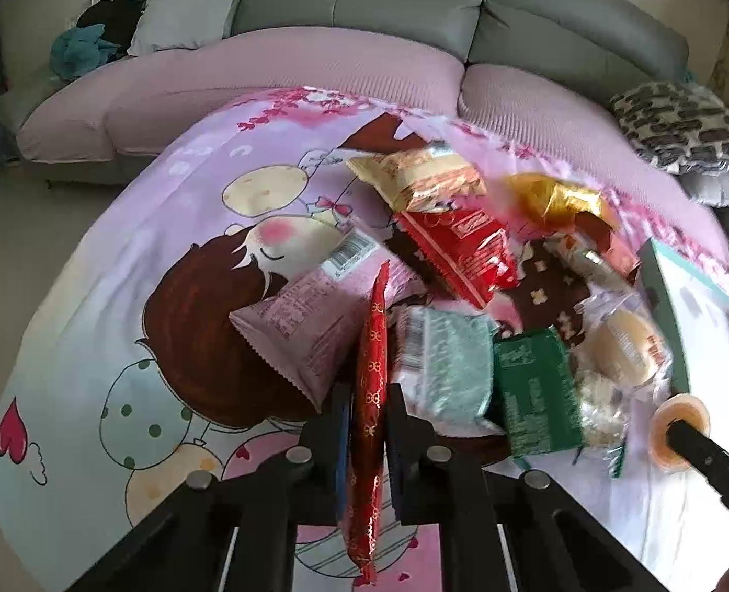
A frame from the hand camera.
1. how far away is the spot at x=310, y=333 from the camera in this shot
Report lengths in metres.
0.143
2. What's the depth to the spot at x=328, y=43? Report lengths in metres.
0.562
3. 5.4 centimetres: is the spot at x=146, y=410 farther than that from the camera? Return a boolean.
true
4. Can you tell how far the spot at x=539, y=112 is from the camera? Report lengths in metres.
0.437
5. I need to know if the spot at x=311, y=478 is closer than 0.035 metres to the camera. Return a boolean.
false
